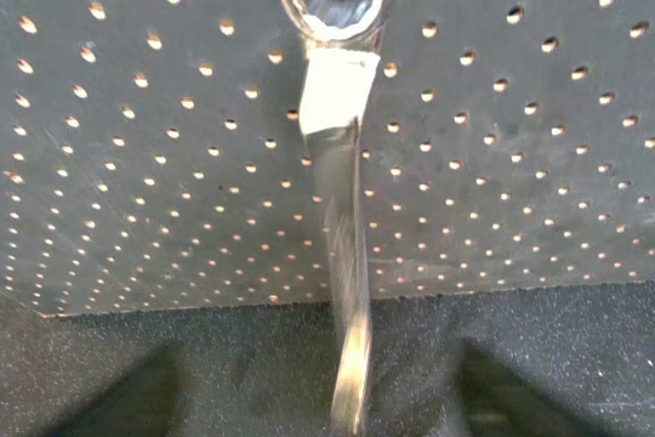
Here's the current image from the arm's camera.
fingertips → the pegboard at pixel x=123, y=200 = 15.0 centimeters
